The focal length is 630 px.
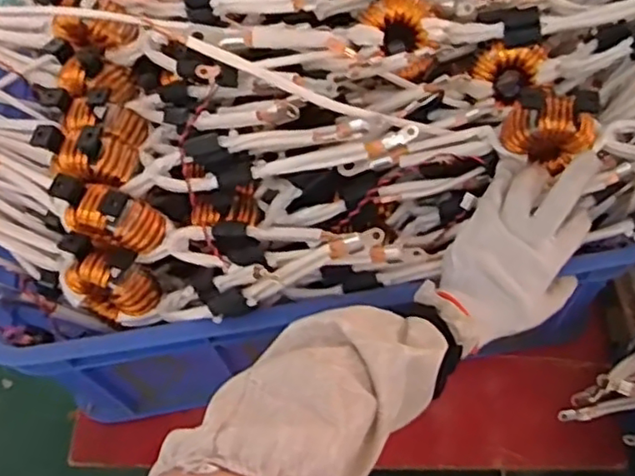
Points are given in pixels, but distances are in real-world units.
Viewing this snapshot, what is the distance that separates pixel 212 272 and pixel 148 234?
2.49 inches

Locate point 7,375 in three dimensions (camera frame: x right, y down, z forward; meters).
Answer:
(-0.724, 0.338, 1.574)

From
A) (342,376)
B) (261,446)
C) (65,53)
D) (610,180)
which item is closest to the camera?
(261,446)

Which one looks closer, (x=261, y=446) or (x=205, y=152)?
(x=261, y=446)

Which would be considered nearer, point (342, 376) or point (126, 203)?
point (342, 376)

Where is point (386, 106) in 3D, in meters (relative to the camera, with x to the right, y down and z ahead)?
(0.064, -0.112, 0.573)

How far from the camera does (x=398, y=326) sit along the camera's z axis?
0.429 meters

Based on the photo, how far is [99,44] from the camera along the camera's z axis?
2.123 feet

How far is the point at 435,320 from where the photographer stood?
1.493 ft

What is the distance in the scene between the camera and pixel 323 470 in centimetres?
30.3

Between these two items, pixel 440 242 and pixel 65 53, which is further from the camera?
pixel 65 53

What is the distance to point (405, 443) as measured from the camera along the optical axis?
67.4 centimetres

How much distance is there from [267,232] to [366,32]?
0.668 ft

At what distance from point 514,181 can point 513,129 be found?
0.048m

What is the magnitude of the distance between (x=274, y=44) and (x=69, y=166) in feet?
0.669

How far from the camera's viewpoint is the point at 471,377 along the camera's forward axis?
0.699m

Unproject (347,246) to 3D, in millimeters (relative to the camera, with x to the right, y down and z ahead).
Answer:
(24, 8, 481)

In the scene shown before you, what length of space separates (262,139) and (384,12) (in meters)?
0.166

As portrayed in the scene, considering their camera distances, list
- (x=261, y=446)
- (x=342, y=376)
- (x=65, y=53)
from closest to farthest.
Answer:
(x=261, y=446)
(x=342, y=376)
(x=65, y=53)

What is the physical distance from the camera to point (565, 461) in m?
0.622

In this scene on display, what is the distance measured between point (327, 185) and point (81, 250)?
0.217m

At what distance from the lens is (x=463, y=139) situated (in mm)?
578

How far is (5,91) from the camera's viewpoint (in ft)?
2.316
